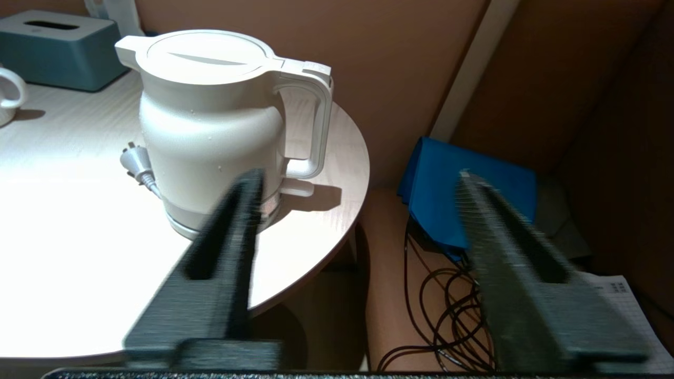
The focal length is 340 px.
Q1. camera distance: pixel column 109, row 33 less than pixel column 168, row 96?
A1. no

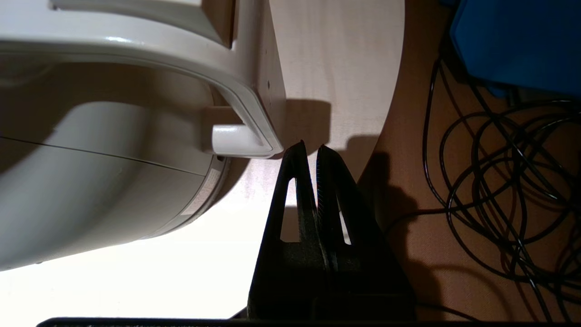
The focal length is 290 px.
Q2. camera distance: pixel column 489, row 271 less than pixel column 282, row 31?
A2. no

